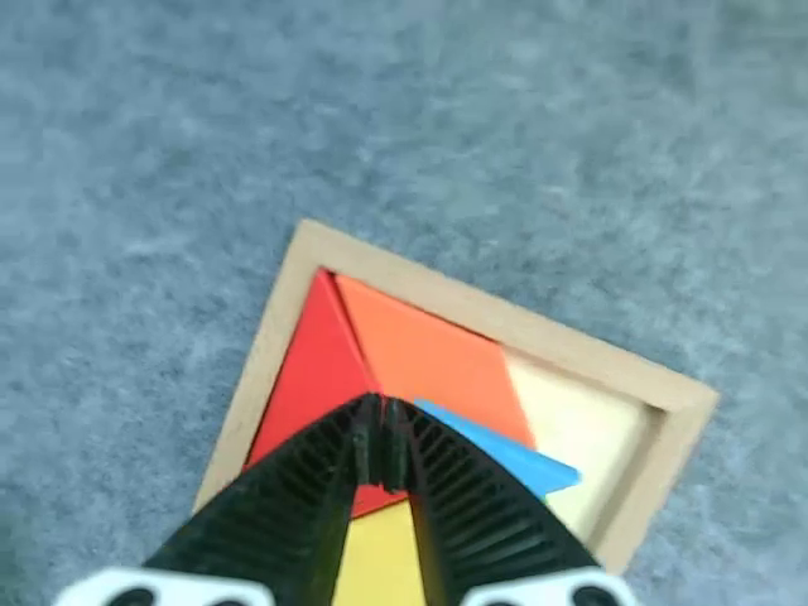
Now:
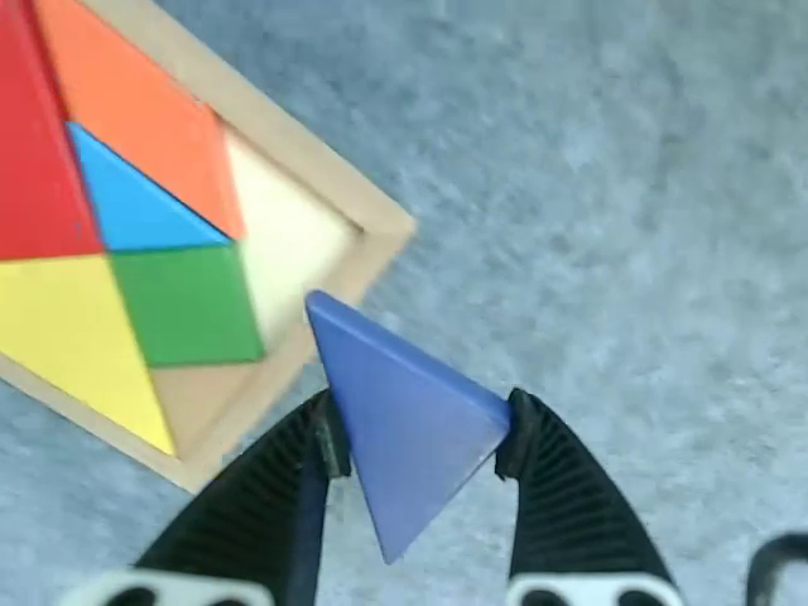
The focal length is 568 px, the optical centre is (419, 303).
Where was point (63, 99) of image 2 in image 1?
[372, 371]
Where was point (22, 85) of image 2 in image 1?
[337, 370]
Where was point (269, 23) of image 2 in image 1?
[531, 253]
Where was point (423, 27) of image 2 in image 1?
[673, 212]
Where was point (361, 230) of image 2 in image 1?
[660, 410]
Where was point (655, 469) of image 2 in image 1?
out of view
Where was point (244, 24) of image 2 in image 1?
[509, 261]
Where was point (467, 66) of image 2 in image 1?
[725, 231]
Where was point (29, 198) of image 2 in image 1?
hidden
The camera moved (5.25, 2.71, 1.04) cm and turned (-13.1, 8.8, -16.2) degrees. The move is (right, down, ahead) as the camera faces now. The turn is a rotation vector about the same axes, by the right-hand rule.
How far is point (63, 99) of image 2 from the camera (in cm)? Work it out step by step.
In image 1: (372, 371)
Lens distortion: small
With the camera's turn undone = (372, 371) rotated by (13.1, -8.8, 16.2) degrees = (284, 213)
Disparity in x = 284 − 63 = 221 px
Pixels from centre = 284 − 419 = -135 px
Depth = (focal length × move right − pixels from centre × move ahead) / disparity = (568 × 5.25 − (-135) × 1.04) / 221 = (2982 − (-140.4)) / 221 = 3122.4 / 221 = 14.1 cm
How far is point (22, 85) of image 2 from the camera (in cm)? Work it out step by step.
In image 1: (337, 370)
Lens distortion: small
With the camera's turn undone = (337, 370) rotated by (13.1, -8.8, 16.2) degrees = (248, 202)
Disparity in x = 248 − 22 = 226 px
Pixels from centre = 248 − 419 = -171 px
Depth = (focal length × move right − pixels from centre × move ahead) / disparity = (568 × 5.25 − (-171) × 1.04) / 226 = (2982 − (-177.84)) / 226 = 3159.84 / 226 = 14.0 cm
